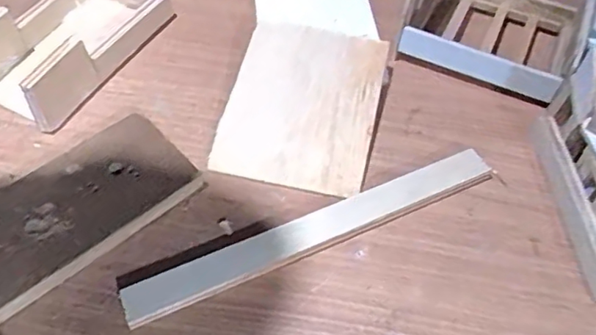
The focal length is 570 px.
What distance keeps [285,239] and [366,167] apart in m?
0.10

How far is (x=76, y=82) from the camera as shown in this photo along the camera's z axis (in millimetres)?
520

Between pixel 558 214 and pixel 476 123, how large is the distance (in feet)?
0.36

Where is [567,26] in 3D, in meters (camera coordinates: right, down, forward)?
(0.287, -0.151, 0.611)

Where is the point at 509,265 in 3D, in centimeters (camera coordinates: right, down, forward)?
(16.7, 7.8, 45.5)

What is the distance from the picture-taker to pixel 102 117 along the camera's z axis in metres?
0.54

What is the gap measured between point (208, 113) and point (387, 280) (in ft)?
0.73

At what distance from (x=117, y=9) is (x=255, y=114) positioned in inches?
8.23

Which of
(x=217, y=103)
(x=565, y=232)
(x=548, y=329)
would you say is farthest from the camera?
(x=217, y=103)

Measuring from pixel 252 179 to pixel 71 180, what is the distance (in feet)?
0.49

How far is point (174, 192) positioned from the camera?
0.46m

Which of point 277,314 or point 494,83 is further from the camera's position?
point 494,83

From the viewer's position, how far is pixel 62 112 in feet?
1.69

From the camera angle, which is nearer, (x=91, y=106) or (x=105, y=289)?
(x=105, y=289)

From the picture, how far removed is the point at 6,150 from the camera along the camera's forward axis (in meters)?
0.51

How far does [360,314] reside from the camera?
428 millimetres

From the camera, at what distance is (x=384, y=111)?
53.8 centimetres

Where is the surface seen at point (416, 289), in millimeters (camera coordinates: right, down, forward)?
(91, 94, 441)

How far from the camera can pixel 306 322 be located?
423mm

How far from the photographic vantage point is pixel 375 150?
0.52 metres

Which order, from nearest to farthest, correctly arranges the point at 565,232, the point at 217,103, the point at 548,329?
the point at 548,329, the point at 565,232, the point at 217,103

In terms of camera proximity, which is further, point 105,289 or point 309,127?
point 309,127

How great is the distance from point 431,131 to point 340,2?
22.1 cm
